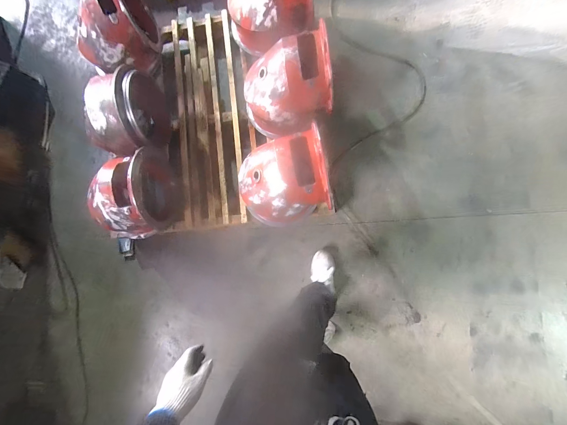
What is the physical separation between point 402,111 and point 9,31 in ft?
7.519

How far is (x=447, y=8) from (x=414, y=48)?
30.9 centimetres

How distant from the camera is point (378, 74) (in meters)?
1.318

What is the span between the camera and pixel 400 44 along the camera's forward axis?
130.9 centimetres

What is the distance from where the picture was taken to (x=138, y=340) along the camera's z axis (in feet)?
4.486

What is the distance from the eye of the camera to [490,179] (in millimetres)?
1179

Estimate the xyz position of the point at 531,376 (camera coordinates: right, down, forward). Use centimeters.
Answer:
(105.1, 69.8, 112.7)

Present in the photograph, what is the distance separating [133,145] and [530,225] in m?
1.737

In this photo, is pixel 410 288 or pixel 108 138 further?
pixel 410 288

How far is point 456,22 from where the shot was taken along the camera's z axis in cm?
134.2

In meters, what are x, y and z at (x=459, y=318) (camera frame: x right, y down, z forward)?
(0.792, 0.476, 1.196)

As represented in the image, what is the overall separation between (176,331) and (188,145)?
3.082ft

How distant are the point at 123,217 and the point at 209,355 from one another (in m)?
0.798

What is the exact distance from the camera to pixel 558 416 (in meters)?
1.103

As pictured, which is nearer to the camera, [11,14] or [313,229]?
[313,229]

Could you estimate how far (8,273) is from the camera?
59.11 inches

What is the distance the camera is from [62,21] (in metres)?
1.604

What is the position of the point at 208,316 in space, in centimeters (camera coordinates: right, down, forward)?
(-38.2, 53.3, 135.6)

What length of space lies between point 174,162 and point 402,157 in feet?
3.671

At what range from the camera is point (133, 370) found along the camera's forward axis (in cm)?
134.5

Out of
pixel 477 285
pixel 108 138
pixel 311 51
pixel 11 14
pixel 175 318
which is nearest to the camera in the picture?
pixel 311 51

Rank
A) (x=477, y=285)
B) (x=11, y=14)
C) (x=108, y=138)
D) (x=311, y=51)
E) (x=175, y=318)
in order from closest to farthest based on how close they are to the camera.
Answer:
(x=311, y=51) < (x=108, y=138) < (x=477, y=285) < (x=175, y=318) < (x=11, y=14)
